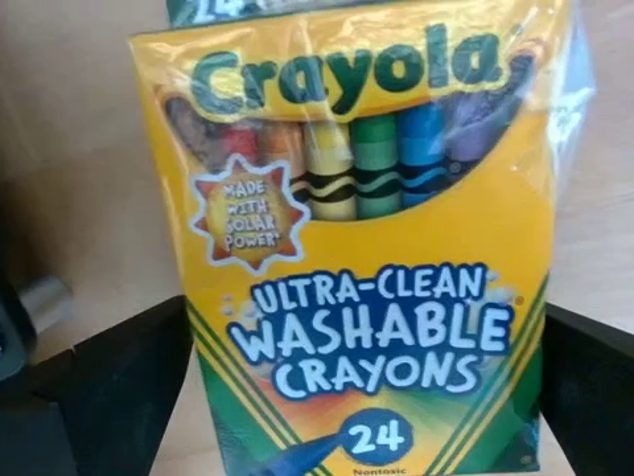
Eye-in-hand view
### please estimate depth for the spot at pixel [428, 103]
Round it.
approximately 3 in

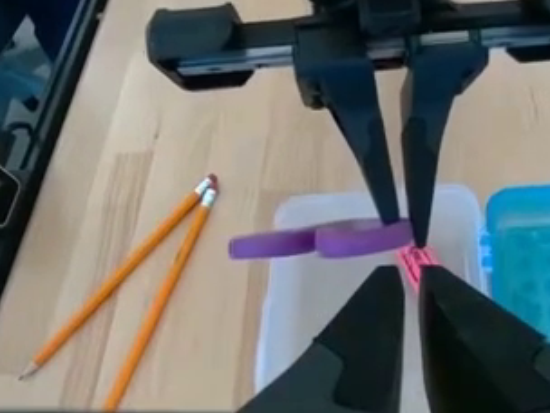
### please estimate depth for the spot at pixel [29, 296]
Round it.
approximately 18 in

